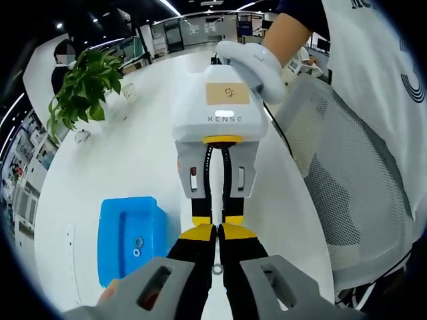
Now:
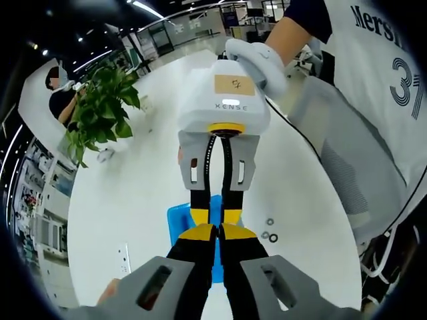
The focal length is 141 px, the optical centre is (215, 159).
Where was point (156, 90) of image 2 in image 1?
[147, 81]
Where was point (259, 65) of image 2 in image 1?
moved
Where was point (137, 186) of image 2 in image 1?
[95, 171]
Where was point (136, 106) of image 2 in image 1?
[115, 90]
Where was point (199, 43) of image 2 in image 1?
[209, 47]
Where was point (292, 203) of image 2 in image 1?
[253, 225]
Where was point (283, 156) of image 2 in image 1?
[255, 162]
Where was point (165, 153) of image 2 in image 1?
[128, 141]
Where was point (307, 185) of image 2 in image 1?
[281, 204]
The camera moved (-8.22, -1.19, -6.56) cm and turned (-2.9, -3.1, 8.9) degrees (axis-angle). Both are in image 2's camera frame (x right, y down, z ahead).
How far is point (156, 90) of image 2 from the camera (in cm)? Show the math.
Match in image 1: (147, 81)
Lens distortion: too large to triangulate
Depth by eye ≈ 77.9 cm
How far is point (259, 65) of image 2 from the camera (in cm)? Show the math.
Match in image 1: it moved, so can't triangulate
Depth by eye ≈ 7.8 cm
